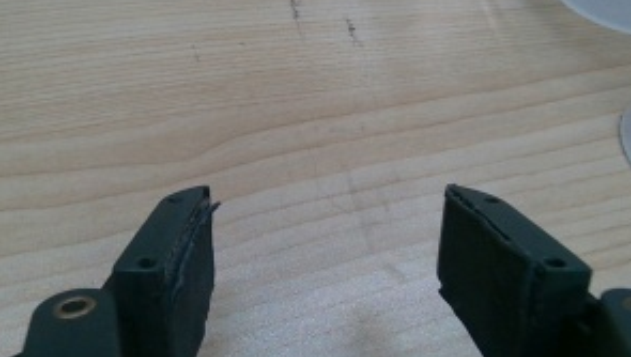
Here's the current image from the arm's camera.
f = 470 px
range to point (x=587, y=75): 0.199 meters
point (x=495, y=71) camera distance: 0.194 meters
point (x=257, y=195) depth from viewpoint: 0.151 meters
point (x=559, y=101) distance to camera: 0.189 meters
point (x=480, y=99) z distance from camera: 0.185 meters
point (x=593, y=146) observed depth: 0.179 meters
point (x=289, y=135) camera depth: 0.165 meters
